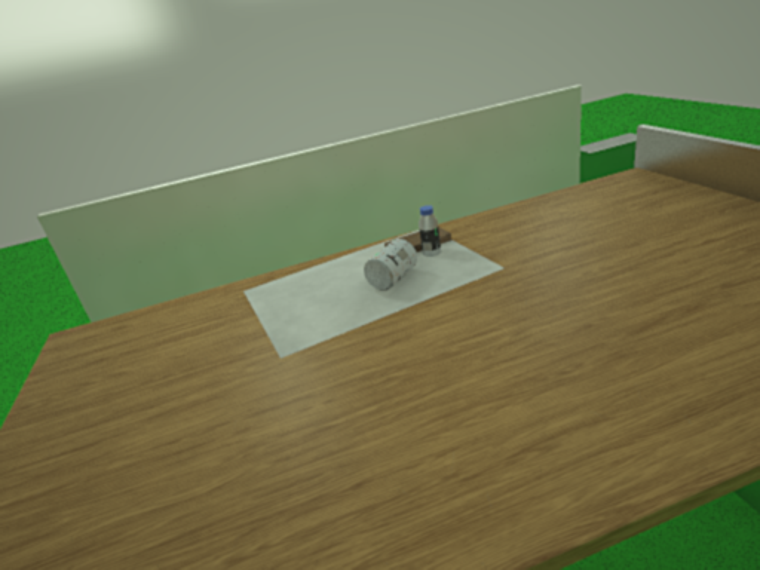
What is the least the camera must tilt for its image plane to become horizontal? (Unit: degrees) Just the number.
62
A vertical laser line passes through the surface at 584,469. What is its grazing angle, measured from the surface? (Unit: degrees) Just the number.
90
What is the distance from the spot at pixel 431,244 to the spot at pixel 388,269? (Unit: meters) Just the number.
0.176
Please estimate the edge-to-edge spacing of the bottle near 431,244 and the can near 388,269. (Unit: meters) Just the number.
0.063
